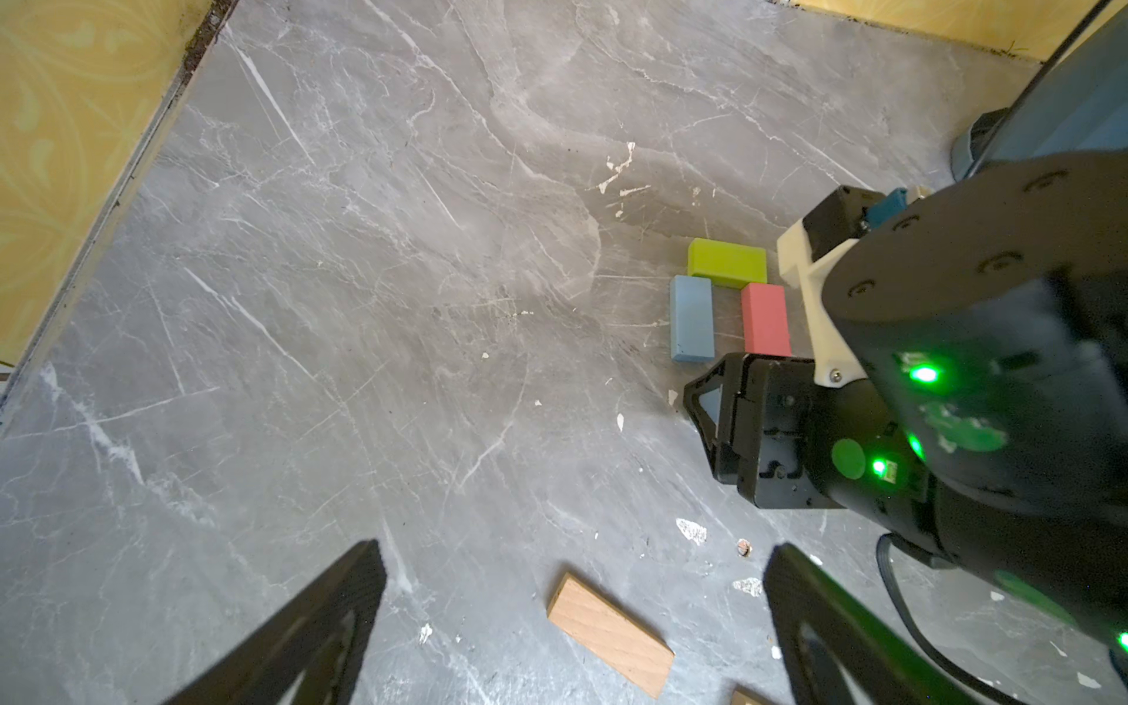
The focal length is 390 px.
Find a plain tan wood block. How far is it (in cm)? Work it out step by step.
Location: (581, 613)
Edges: (555, 593), (667, 677)
Size in pixels = √((667 - 555)² + (677 - 593)²) = 140 px
Actual size ≈ 7.8 cm
Depth = focal length · actual size / size in pixels = 390 · 7.8 / 140 = 21.7 cm
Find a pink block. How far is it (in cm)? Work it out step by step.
Location: (761, 297)
Edges: (743, 321), (786, 318)
Size in pixels = √((786 - 743)² + (321 - 318)²) = 43 px
Actual size ≈ 3.3 cm
Depth = focal length · actual size / size in pixels = 390 · 3.3 / 43 = 29.9 cm
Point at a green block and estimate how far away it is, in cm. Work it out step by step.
Location: (726, 262)
Edges: (688, 258), (767, 271)
Size in pixels = √((767 - 688)² + (271 - 258)²) = 80 px
Actual size ≈ 6.4 cm
Depth = focal length · actual size / size in pixels = 390 · 6.4 / 80 = 31.2 cm
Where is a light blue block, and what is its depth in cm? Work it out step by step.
Location: (691, 289)
Edges: (689, 276), (693, 361)
Size in pixels = √((693 - 689)² + (361 - 276)²) = 85 px
Actual size ≈ 6.3 cm
Depth = focal length · actual size / size in pixels = 390 · 6.3 / 85 = 28.9 cm
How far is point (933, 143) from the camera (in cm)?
39.6
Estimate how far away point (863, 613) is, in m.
0.067
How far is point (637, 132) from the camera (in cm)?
36.1
